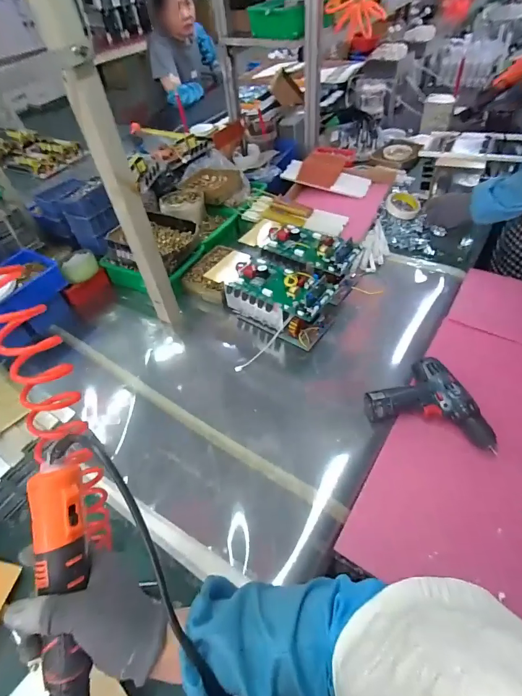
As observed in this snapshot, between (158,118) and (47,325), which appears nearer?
(47,325)

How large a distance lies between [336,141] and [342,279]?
2.817 ft

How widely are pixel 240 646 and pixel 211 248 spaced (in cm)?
92.3

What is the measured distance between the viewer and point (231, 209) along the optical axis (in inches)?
44.46

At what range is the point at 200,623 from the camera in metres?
0.318

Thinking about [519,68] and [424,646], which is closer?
[424,646]

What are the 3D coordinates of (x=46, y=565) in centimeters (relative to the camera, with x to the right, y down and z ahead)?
(-17.8, 18.0, 30.5)

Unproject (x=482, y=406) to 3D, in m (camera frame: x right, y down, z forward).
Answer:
(0.527, 0.139, 0.876)

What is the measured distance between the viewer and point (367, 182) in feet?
4.049

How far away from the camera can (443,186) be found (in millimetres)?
1156

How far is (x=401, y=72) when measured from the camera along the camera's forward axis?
1639 millimetres

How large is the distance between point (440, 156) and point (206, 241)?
0.768 m

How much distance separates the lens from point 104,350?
3.665 ft

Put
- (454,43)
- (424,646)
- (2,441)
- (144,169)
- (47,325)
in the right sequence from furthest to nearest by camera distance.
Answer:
(454,43) > (144,169) > (47,325) > (2,441) > (424,646)

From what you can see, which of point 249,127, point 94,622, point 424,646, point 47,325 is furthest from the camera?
point 249,127

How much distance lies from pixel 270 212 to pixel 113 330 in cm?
59.1

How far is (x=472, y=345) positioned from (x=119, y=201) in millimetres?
822

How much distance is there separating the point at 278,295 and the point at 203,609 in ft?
2.027

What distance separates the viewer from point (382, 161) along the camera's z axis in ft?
4.500

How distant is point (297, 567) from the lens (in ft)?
1.877

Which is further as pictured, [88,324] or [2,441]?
[88,324]

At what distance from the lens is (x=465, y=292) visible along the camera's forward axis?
33.48 inches

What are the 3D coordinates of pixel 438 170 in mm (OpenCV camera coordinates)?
(557, -559, 1156)
